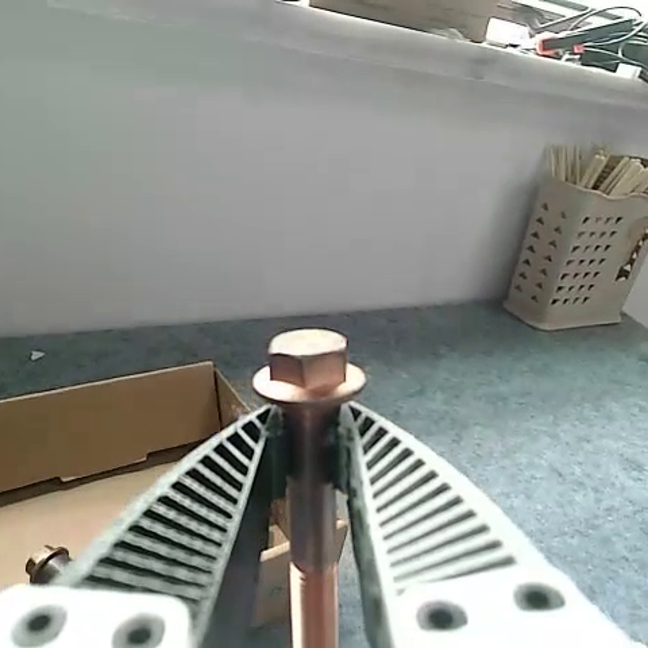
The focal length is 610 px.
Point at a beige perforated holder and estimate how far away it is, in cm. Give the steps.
Pixel: (587, 239)
Edge pixels: (562, 328), (604, 196)
Size in the image = sqrt((604 - 562)^2 + (328 - 196)^2) = 139 px
True size: about 15.3 cm
Depth = focal length * true size / size in the image = 610 * 15.3 / 139 = 67.1 cm
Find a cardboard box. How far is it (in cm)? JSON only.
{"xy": [45, 466], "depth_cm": 34.0}
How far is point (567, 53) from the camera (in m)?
0.64
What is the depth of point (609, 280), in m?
0.69
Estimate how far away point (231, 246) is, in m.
0.54
